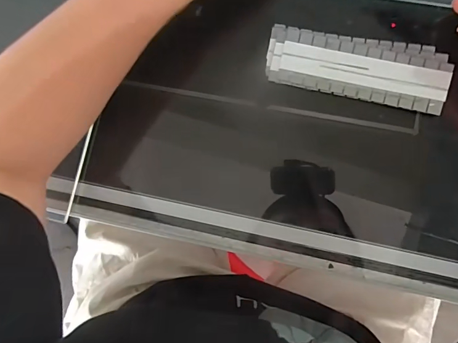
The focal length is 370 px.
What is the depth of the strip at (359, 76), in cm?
28.6
